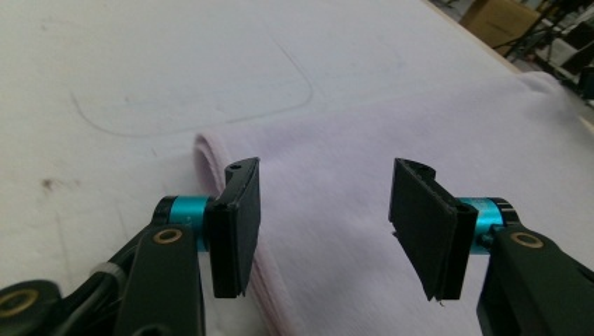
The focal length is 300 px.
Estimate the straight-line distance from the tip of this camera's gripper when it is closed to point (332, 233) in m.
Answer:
0.045

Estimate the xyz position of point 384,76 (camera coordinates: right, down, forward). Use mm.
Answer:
(81, -82, 275)

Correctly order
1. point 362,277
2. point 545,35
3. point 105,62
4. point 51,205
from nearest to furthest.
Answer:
point 51,205 < point 362,277 < point 105,62 < point 545,35

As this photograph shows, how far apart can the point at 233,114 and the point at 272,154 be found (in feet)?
0.117

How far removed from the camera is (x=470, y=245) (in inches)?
2.78

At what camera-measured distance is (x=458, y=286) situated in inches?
2.89

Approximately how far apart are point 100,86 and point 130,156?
0.051 meters

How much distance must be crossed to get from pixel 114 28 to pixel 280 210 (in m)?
0.162

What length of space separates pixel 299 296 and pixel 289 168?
67 mm

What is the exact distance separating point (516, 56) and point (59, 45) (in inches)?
119.54

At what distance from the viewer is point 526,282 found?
0.180ft

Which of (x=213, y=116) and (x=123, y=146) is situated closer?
(x=123, y=146)

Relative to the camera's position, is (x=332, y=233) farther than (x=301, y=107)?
No

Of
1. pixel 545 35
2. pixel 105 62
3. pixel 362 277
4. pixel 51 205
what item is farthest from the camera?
pixel 545 35

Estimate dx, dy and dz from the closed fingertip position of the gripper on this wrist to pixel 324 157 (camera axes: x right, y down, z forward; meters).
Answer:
(0.006, -0.012, 0.068)

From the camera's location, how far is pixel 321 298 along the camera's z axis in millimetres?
126

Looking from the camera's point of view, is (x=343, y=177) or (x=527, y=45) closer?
(x=343, y=177)

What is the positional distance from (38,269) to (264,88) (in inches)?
5.88

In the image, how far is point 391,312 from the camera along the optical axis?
0.132m

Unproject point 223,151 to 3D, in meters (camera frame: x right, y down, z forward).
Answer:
(-0.034, -0.007, 0.142)

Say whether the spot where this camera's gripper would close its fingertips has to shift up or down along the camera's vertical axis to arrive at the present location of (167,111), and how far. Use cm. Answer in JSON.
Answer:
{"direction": "up", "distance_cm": 3.7}

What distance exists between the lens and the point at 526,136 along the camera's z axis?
0.283 metres

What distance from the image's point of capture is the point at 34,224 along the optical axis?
0.357ft

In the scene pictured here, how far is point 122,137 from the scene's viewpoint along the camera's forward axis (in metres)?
0.144

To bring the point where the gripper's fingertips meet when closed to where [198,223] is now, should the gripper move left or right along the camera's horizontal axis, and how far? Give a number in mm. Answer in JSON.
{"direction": "left", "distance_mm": 34}

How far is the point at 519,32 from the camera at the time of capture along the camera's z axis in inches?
88.83

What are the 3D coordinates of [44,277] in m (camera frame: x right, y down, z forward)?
(-0.083, 0.037, 0.100)
